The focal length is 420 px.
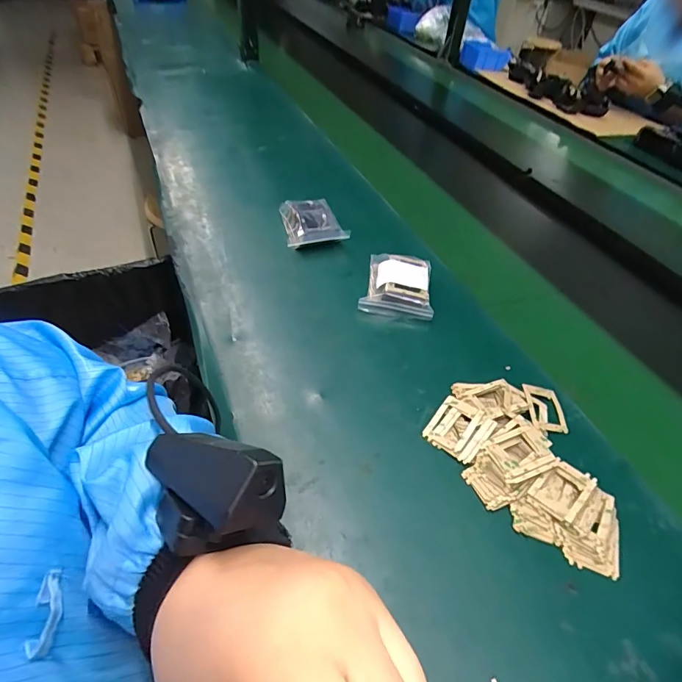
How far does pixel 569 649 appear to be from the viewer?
29.9 cm

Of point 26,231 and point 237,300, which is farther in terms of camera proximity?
point 26,231

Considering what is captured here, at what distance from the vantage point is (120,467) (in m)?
0.216

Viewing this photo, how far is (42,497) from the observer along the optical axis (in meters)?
0.198

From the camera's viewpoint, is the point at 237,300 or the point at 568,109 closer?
the point at 237,300

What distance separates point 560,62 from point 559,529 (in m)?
2.721

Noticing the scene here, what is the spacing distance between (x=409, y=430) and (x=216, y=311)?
27.1 centimetres

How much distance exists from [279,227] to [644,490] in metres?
0.552

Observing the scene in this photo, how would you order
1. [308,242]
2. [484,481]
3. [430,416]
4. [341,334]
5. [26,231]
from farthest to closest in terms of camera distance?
[26,231] → [308,242] → [341,334] → [430,416] → [484,481]

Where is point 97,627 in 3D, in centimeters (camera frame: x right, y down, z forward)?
(-12.1, 14.3, 21.0)

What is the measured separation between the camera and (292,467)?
0.376 meters

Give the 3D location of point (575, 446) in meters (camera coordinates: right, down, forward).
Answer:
(0.226, 0.102, 0.407)

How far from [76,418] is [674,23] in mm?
1531

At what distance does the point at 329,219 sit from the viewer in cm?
61.1

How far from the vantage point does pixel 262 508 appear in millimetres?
180

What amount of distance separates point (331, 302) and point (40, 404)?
1.138 ft

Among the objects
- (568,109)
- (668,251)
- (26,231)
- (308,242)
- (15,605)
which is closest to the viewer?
(15,605)

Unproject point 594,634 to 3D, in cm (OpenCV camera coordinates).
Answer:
(18.4, 21.3, 30.6)

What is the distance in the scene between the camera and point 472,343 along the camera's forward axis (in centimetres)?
49.1

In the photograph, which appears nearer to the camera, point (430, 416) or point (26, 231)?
point (430, 416)

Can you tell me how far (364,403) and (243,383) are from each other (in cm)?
13.0

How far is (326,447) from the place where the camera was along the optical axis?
39.7 cm

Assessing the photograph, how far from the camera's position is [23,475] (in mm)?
194
